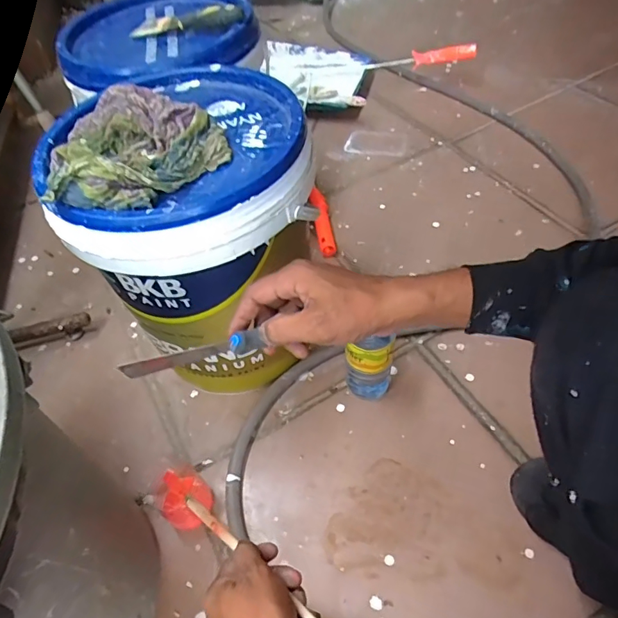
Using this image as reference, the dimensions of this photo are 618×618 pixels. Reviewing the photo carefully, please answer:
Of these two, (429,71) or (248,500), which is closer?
(248,500)

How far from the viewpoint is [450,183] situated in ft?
3.204

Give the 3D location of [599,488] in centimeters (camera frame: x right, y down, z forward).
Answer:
(15.9, 9.9, 25.5)

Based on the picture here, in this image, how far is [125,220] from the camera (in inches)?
16.84

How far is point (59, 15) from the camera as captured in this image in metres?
1.726

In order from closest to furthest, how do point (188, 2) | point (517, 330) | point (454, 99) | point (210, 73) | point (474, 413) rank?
point (517, 330), point (210, 73), point (474, 413), point (188, 2), point (454, 99)

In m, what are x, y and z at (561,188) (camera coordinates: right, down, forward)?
(0.507, -0.242, 0.932)

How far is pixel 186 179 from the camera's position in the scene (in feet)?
1.527

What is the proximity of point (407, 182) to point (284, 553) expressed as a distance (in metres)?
0.740

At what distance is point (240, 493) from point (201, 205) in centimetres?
39.4

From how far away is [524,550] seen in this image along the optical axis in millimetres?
568

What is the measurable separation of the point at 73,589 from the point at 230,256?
31.8 cm

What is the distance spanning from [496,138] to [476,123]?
7.1 centimetres

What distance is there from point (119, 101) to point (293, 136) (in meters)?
0.193

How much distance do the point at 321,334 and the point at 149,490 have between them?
0.443 meters

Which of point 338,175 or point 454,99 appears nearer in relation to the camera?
point 338,175

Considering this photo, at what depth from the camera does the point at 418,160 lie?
40.88 inches

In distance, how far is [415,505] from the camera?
611 mm

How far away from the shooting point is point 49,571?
0.343 meters

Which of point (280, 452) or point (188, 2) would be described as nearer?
point (280, 452)

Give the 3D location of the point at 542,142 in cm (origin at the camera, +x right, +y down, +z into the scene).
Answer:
(50.8, -36.2, 101.1)

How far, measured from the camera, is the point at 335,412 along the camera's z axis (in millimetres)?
703

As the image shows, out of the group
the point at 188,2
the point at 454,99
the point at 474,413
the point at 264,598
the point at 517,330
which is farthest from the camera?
the point at 454,99
